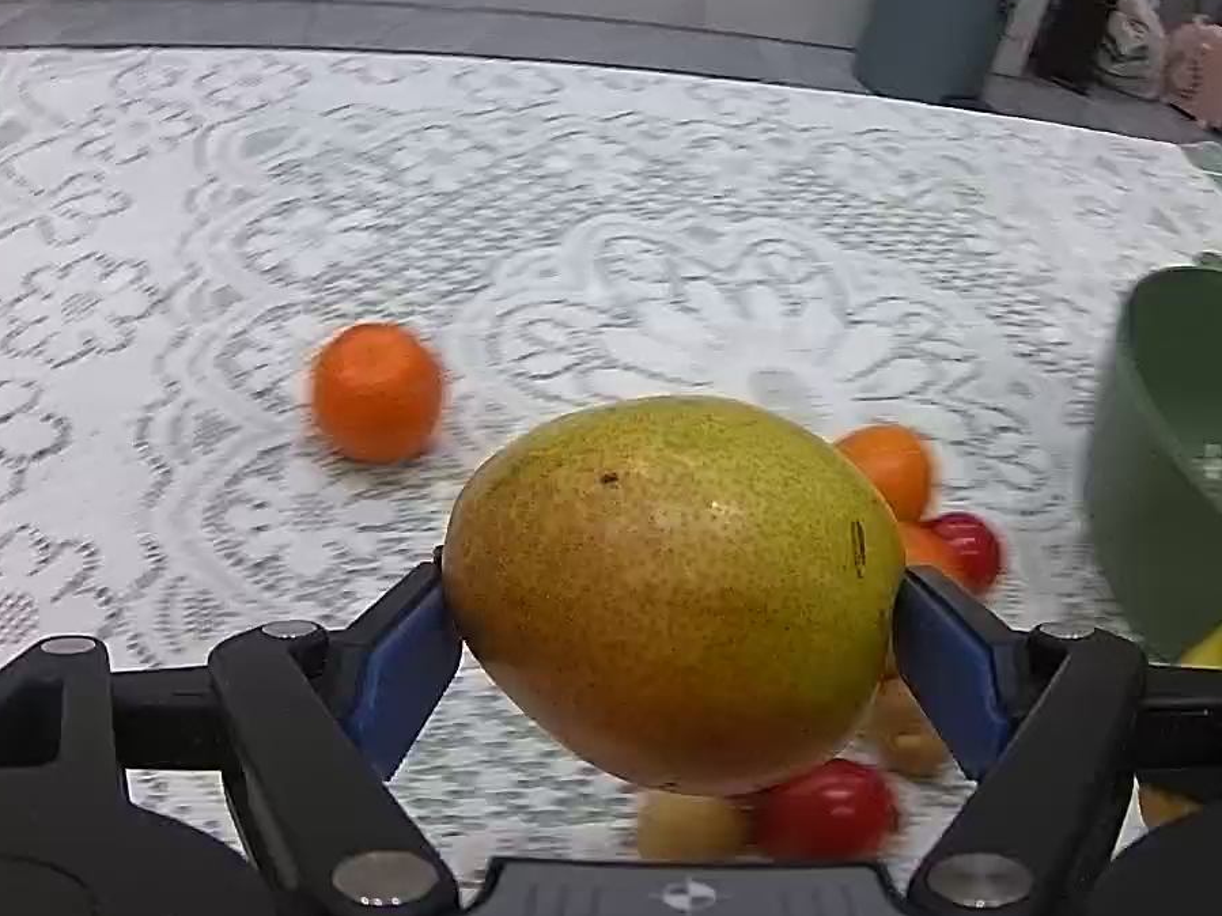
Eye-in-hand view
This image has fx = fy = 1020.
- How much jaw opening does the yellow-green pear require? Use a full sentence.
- A grasp on the yellow-green pear requires a jaw opening of about 60 mm.
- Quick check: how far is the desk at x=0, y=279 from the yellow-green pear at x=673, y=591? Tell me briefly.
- Straight-line distance, the desk to the yellow-green pear: 346 mm.
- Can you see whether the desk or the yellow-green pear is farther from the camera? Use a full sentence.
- In this photo, of the desk and the yellow-green pear, the more distant one is the desk.
